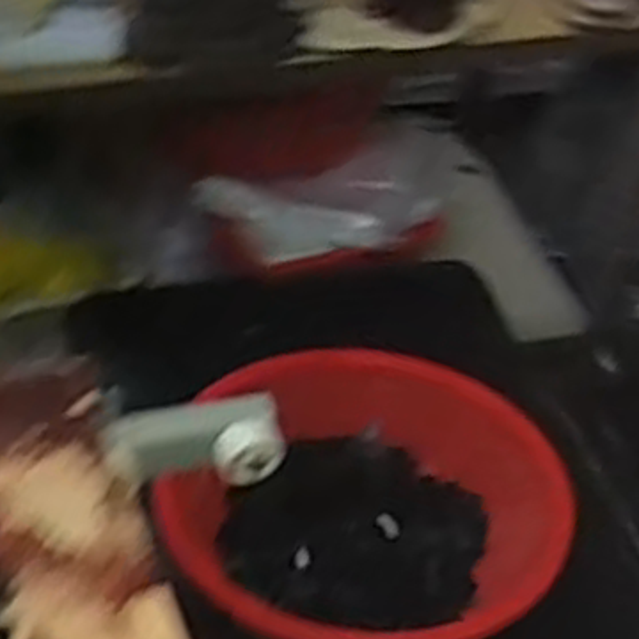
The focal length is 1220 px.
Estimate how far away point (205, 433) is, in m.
0.82
